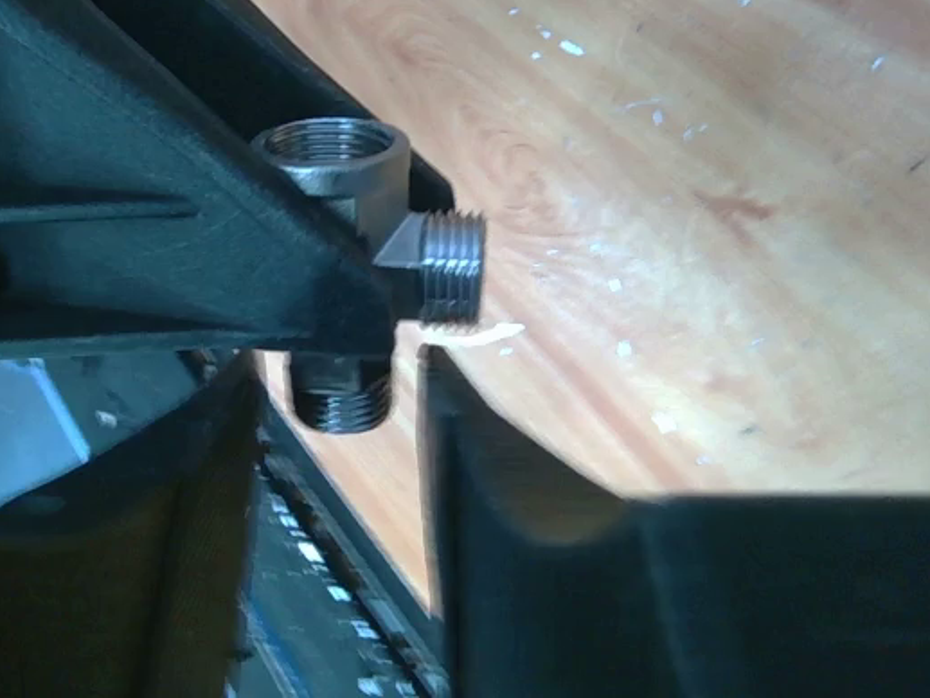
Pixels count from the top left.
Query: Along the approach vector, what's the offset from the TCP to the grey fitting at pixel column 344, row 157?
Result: 0.5 inches.
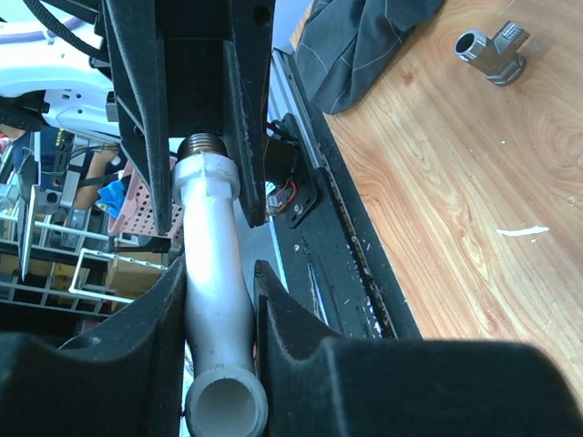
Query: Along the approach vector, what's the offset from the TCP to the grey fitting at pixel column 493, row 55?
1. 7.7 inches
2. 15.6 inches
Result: 1
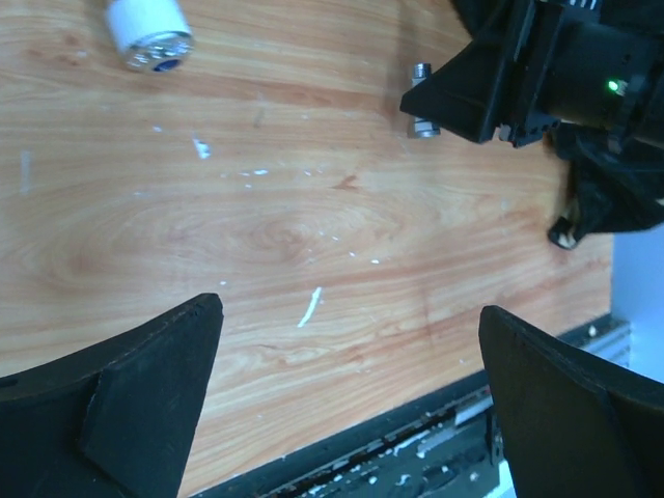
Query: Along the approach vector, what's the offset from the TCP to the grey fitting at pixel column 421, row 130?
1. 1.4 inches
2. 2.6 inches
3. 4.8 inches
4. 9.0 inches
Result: 4
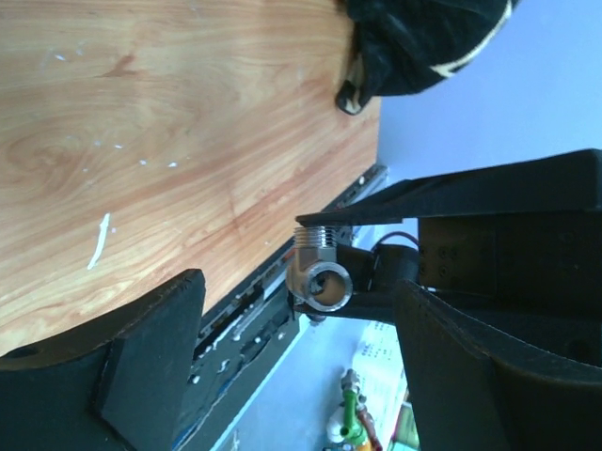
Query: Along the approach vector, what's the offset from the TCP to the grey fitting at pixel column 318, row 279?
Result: 0.5 inches.
